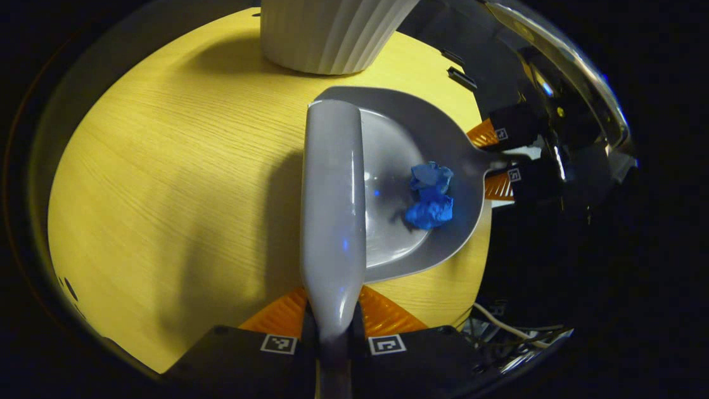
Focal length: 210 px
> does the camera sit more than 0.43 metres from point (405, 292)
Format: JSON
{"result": false}
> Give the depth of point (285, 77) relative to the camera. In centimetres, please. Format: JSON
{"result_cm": 19.6}
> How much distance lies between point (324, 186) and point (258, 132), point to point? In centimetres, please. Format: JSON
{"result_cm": 11.5}
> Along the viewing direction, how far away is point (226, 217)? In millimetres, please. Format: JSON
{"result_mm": 140}
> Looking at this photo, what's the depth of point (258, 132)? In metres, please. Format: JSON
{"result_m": 0.166}
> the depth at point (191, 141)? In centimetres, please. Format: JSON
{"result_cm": 14.3}
